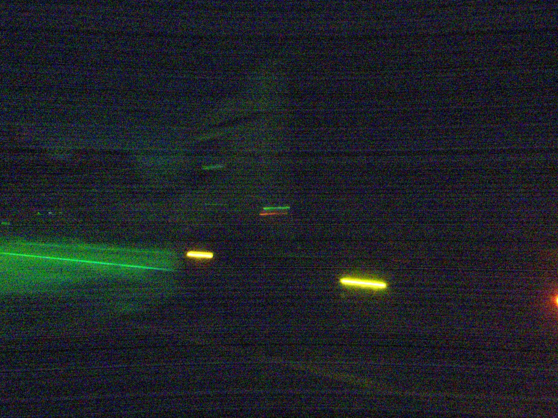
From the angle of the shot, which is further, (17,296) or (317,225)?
(17,296)

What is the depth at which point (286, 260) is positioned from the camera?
4845 mm

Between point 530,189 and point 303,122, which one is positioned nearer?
point 530,189

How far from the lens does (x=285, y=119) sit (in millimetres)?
4942

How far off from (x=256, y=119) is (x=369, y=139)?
1.88 metres

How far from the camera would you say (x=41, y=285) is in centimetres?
759

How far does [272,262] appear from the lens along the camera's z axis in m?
4.92

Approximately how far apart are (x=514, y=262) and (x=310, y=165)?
8.56 ft

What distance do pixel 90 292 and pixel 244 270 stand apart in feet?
11.6

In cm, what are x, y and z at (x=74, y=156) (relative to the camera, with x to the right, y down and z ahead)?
(-1645, -404, 2814)

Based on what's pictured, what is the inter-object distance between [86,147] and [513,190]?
3358 cm

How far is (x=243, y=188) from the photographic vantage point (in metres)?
5.32

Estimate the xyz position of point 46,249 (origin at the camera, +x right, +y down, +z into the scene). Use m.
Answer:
(-10.99, 1.85, 16.50)

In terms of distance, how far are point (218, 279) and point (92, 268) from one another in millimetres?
6557

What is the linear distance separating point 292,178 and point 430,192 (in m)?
1.88

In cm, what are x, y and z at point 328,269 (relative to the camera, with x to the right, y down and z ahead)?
(64, 74, 435)

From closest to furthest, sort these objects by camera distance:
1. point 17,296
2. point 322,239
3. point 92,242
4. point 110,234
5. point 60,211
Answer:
point 322,239
point 17,296
point 110,234
point 92,242
point 60,211

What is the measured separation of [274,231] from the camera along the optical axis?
4861 mm

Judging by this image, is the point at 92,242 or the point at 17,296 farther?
the point at 92,242

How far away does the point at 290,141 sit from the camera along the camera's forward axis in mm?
4854

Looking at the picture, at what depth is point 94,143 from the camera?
30963 millimetres

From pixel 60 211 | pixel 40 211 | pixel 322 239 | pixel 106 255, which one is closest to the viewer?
pixel 322 239

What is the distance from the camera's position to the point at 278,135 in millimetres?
5004
